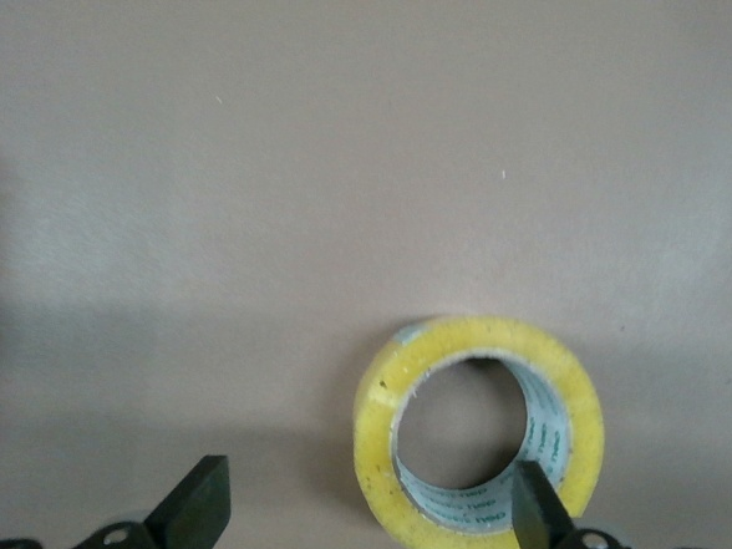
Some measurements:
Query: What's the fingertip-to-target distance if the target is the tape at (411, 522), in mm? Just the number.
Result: 51
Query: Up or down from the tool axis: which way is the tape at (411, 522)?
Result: down
